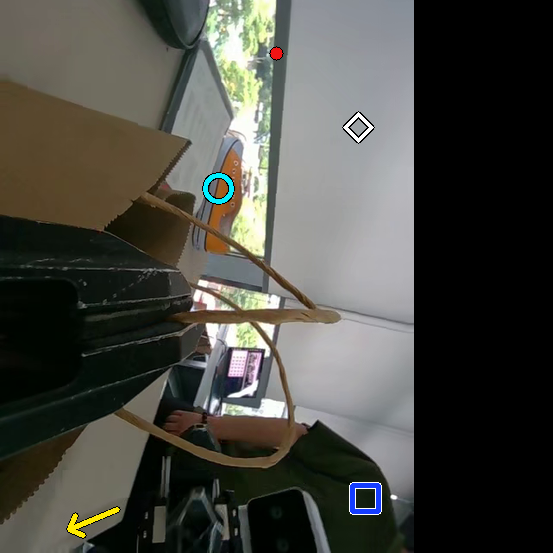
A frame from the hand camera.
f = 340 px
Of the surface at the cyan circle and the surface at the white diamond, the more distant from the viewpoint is the surface at the white diamond.
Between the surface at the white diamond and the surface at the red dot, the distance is 0.26 m.
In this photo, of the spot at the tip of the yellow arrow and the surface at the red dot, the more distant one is the surface at the red dot.
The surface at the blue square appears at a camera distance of 0.89 m.
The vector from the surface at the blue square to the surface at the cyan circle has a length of 0.87 m.
